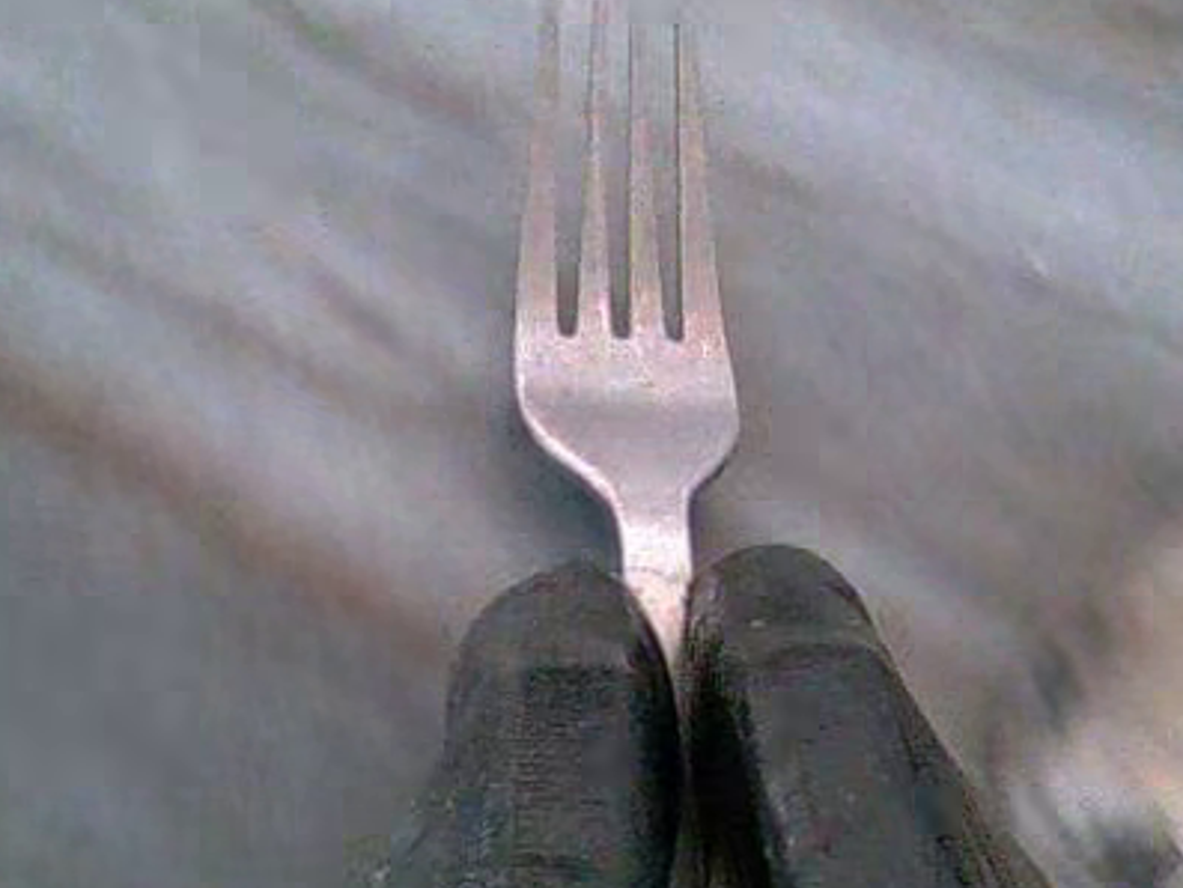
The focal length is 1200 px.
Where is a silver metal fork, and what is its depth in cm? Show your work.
Position in the image: (636, 406)
Edge pixels: (517, 349), (721, 324)
Size in the image = sqrt((721 - 517)^2 + (349 - 324)^2) = 206 px
Actual size ≈ 2.3 cm
Depth = focal length * actual size / size in the image = 1200 * 2.3 / 206 = 13.4 cm
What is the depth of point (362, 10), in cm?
17.3
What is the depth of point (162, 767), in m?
0.10
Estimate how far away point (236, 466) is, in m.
0.12
